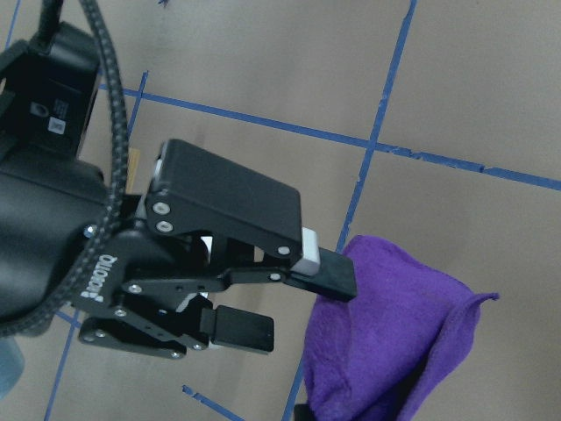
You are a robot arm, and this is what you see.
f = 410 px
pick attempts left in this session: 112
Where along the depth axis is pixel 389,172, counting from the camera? 49.2 centimeters.
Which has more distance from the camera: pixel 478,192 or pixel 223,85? I'd go with pixel 223,85.
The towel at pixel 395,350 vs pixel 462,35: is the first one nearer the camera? Yep
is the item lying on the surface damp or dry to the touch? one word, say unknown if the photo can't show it Unknown
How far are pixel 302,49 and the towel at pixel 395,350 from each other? My estimate is 44.9 centimeters.
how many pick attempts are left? 112 pick attempts
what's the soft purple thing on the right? a piece of cloth
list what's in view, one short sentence A black Robotiq gripper with a cable, a purple cloth, and a pale surface marked with blue lines.
